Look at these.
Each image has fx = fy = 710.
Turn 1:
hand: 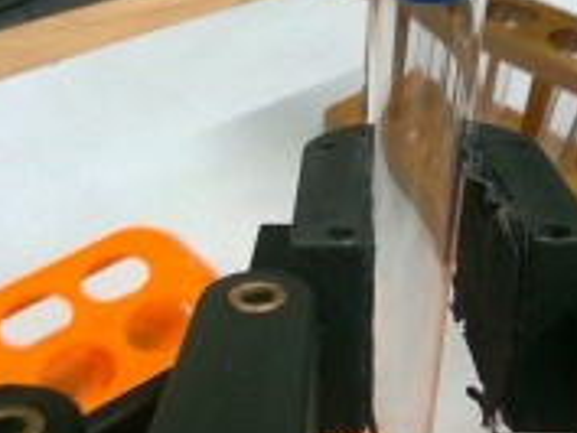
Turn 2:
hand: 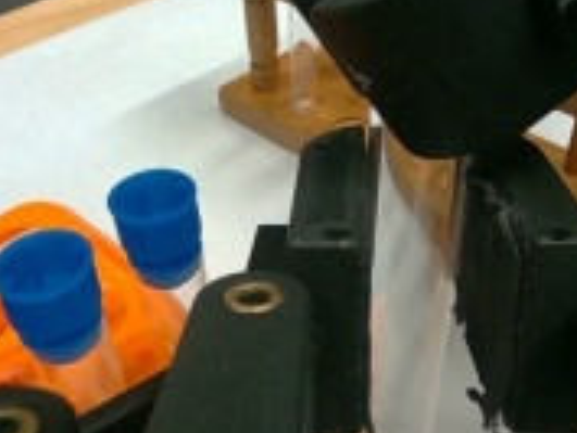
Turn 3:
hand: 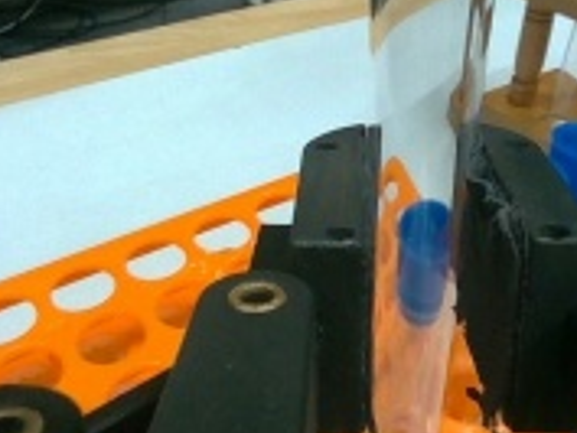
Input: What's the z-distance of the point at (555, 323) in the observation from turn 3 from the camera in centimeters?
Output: The point at (555, 323) in the observation from turn 3 sits about 7.4 centimeters away.
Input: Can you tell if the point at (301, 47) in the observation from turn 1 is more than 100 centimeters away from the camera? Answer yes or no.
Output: No.
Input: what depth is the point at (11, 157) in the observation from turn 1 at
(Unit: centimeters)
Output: Approximately 32.0 centimeters.
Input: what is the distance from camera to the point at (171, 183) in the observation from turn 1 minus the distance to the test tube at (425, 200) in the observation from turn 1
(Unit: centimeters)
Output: The point at (171, 183) in the observation from turn 1 is farther by 22.9 centimeters.
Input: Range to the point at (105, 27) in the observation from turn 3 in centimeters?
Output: The camera is 192.4 centimeters from the point at (105, 27) in the observation from turn 3.
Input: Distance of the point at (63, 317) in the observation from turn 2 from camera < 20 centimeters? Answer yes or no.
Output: Yes.
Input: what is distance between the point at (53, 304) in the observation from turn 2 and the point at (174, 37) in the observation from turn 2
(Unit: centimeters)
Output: Looks like 33.5 centimeters.
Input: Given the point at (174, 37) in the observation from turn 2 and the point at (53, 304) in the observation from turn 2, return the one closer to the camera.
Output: Going with the point at (53, 304) in the observation from turn 2.
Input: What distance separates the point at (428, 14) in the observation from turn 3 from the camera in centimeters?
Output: Somewhere near 6.5 centimeters.
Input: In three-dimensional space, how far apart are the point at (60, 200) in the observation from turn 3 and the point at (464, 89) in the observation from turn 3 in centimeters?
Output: I get 28.1 centimeters.
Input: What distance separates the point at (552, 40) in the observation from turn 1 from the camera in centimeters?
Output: Estimated at 22.5 centimeters.
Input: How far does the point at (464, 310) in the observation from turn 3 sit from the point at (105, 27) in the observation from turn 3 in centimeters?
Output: Around 197.4 centimeters, point to point.
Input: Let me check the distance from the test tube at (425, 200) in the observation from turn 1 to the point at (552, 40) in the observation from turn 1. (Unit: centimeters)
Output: Around 17.6 centimeters, point to point.
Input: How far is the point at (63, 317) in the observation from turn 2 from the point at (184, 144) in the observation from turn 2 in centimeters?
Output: Estimated: 23.1 centimeters.
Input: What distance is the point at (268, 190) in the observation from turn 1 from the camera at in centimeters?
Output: It's about 29.9 centimeters away.
